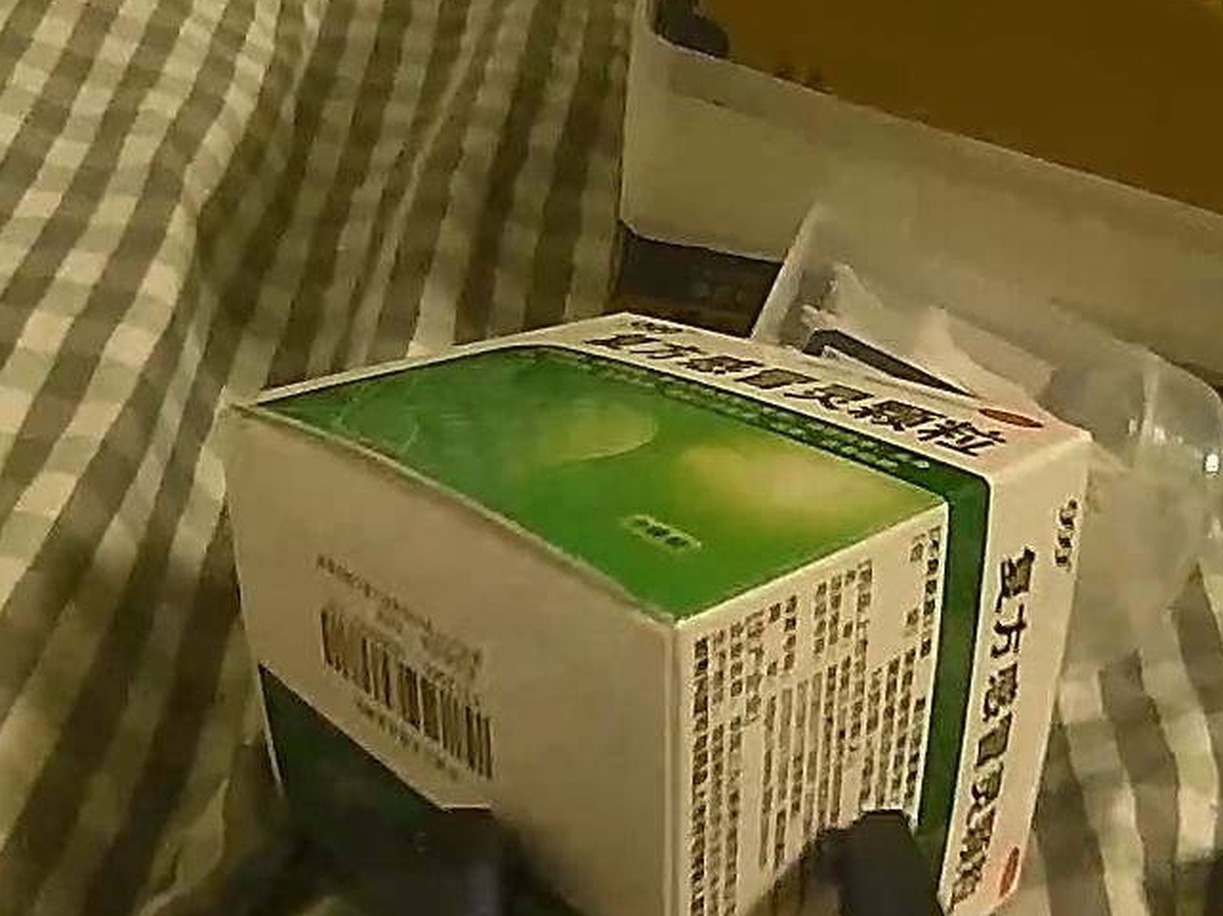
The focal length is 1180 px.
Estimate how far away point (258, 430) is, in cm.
13.5
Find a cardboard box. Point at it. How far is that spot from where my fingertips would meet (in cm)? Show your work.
Where the fingertips would meet: pixel (666, 855), depth ≈ 13.1 cm
Cardboard box: pixel (636, 588), depth ≈ 9.9 cm
Ahead = object depth - fingertip depth = 9.9 - 13.1 = -3.2 cm
Right of the fingertips ≈ -0.2 cm
Down from the fingertips ≈ -3.1 cm
Distance = sqrt(ahead^2 + right^2 + down^2) = sqrt((-3.2)^2 + (-0.2)^2 + (-3.1)^2) = 4.5 cm
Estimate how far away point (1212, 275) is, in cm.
22.7
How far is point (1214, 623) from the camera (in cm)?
23.0
